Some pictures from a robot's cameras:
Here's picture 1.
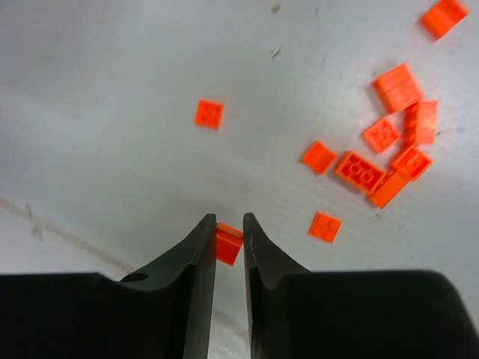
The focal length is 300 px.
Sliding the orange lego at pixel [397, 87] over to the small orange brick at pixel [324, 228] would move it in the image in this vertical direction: down.
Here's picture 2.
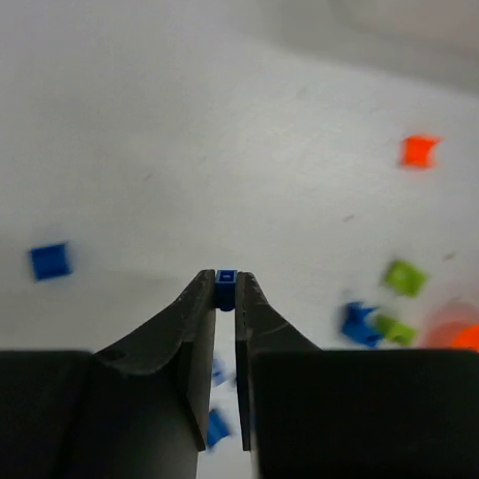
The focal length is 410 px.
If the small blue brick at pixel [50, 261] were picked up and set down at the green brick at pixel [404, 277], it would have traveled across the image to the right.
